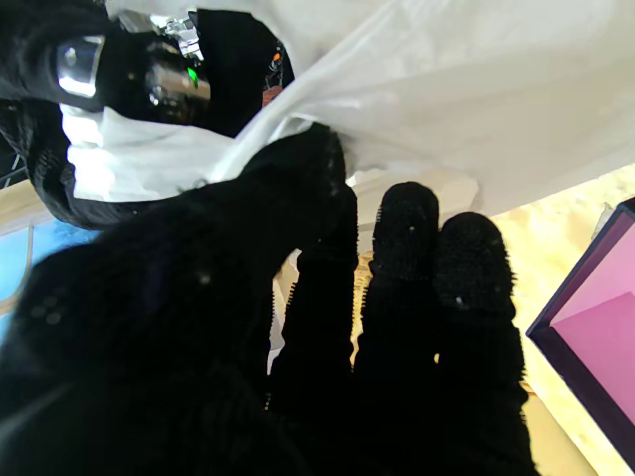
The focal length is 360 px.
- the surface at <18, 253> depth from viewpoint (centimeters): 80.1
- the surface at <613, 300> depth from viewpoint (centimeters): 24.4
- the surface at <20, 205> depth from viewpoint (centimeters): 94.8
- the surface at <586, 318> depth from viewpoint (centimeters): 23.8
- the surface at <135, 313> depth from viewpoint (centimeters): 4.9
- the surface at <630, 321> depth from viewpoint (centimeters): 23.5
